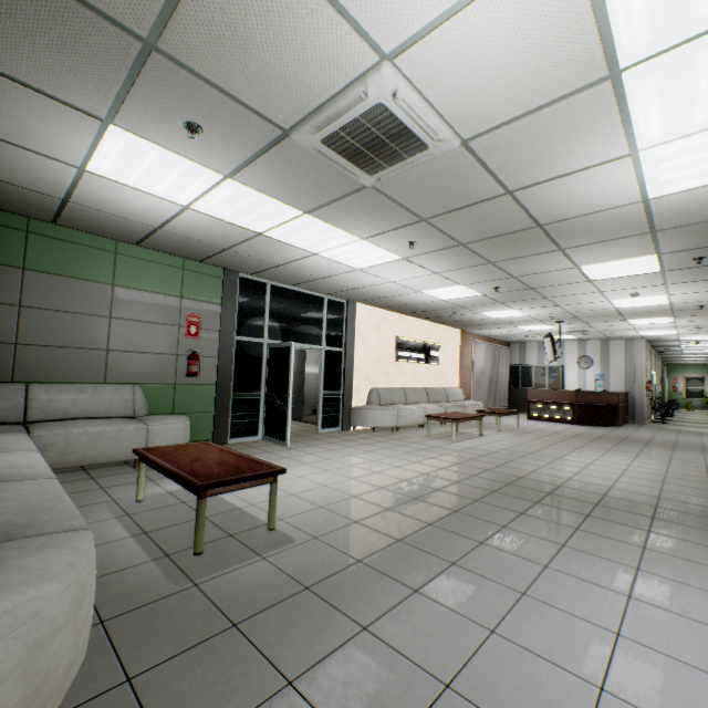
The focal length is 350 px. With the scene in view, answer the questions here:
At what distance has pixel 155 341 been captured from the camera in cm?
581

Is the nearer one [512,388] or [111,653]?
[111,653]

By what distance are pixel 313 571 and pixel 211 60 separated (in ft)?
11.2

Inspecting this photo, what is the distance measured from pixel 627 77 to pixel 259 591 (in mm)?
3942

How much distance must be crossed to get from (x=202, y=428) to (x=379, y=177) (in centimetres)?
519

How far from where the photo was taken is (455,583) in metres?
2.40

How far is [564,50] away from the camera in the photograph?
6.67ft

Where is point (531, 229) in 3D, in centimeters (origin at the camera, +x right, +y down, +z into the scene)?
(222, -155, 442)

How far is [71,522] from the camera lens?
5.71ft

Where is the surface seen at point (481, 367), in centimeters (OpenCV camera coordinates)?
(521, 56, 1445)

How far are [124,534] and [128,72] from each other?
340 cm

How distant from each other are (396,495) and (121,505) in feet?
9.49

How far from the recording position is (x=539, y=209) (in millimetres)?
3906

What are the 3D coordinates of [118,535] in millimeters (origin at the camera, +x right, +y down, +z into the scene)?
(-1910, 1479, 2877)

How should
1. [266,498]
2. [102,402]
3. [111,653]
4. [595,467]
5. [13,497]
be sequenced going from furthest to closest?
1. [595,467]
2. [102,402]
3. [266,498]
4. [13,497]
5. [111,653]

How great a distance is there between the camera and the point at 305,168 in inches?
130

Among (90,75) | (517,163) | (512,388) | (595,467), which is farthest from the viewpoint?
(512,388)

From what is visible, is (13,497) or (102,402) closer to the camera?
(13,497)

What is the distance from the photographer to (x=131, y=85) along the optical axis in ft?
8.00

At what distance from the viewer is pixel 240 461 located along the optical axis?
332cm

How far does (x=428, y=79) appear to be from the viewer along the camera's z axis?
2266 millimetres

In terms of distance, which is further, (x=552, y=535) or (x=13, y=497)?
(x=552, y=535)

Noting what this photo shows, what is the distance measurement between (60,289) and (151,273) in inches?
47.9
